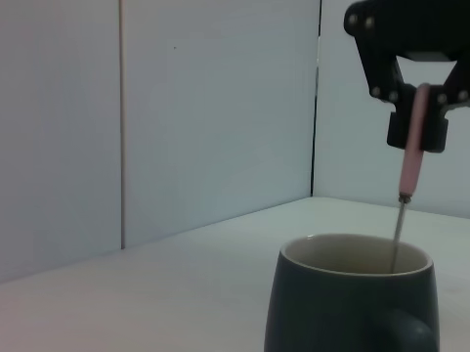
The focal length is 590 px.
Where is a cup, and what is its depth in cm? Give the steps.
Location: (352, 346)
Endpoints: (267, 324), (437, 324)
Apparent size = 437 - 267 = 170 px
Real size ≈ 8.4 cm
Depth = focal length · real size / apparent size = 590 · 8.4 / 170 = 29.2 cm
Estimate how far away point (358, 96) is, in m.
0.922
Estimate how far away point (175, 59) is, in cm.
65.3
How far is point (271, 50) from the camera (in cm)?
81.8
